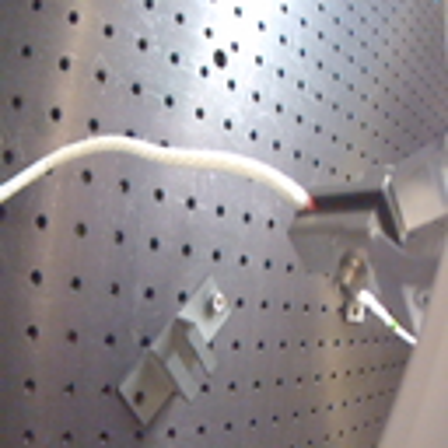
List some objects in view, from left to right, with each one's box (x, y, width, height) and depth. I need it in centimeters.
- grey metal bracket: [119, 276, 112, 148]; 24.1 cm
- metal screw: [210, 290, 18, 25]; 26.6 cm
- grey metal bracket: [343, 298, 21, 24]; 36.8 cm

